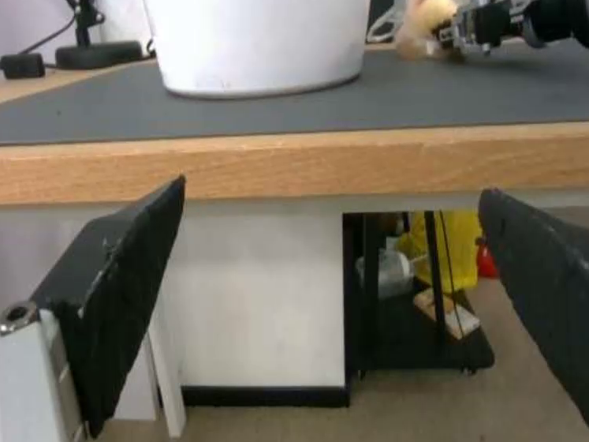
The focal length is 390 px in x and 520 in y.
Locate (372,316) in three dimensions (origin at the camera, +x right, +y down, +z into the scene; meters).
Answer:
(0.244, 0.220, 1.196)

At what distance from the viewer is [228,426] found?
1.111 metres

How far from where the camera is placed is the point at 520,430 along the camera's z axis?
3.339ft

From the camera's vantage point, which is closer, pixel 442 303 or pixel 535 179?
pixel 535 179

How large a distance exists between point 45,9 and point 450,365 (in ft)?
4.079

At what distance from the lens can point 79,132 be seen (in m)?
0.261

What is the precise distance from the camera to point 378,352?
1.173 m

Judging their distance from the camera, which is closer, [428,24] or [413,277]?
[428,24]

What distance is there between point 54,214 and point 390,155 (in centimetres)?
21.2

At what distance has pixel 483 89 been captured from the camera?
0.290 m

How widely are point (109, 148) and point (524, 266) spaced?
0.221 m

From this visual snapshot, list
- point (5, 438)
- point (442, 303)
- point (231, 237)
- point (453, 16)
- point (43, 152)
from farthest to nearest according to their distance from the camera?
point (442, 303) → point (231, 237) → point (453, 16) → point (43, 152) → point (5, 438)

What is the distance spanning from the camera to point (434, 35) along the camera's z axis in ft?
1.362

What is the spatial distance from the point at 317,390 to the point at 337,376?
0.213 ft

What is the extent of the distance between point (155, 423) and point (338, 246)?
2.198ft

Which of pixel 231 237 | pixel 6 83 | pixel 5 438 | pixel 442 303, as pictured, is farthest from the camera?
pixel 442 303

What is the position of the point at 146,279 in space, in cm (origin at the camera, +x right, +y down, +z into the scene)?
(-4.0, 1.2, 10.6)

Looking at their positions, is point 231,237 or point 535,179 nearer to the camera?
point 535,179

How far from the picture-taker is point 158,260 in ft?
0.372

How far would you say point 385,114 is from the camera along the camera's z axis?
249 millimetres

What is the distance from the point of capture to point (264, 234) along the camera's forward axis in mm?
999

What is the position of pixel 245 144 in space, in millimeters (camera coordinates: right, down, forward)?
(-27, -33, 217)

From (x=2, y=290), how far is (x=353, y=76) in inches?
46.61
